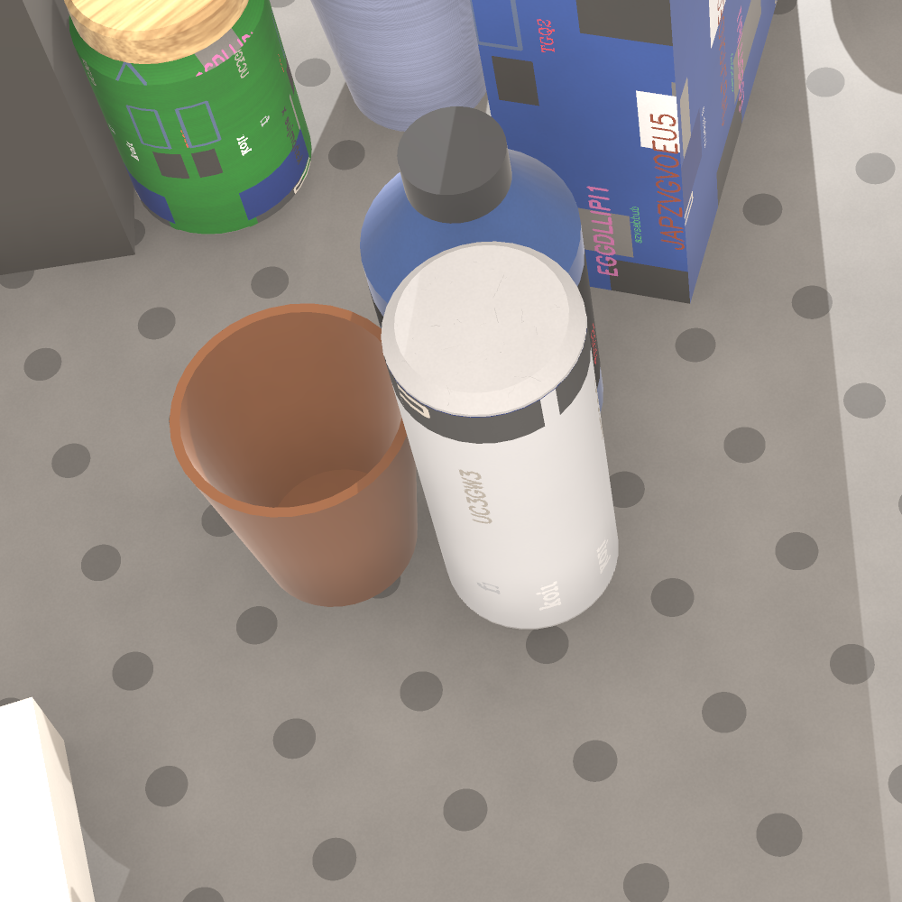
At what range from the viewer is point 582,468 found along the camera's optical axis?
59.5 cm

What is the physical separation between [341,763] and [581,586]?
3.47 inches

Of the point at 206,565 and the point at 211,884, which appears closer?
the point at 211,884

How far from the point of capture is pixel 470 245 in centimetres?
57.4

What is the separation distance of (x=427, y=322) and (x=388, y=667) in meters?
0.142

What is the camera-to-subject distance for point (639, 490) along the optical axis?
0.682 meters

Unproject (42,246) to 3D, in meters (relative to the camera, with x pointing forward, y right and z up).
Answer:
(0.745, -0.138, 0.069)

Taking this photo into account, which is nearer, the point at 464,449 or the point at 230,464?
the point at 464,449

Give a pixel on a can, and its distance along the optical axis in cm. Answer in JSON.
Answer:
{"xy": [505, 429], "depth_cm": 55.8}

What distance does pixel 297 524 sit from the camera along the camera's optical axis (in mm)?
609

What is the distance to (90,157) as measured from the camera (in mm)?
707

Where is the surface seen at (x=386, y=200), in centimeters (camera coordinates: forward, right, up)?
(62.4, -1.8, 7.1)

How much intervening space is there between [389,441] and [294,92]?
0.450 feet

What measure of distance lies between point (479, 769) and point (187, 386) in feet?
0.460

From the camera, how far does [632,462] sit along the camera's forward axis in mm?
688

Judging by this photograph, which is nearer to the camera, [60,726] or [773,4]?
[60,726]

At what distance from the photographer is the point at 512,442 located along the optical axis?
0.564 meters

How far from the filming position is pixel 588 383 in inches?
22.57
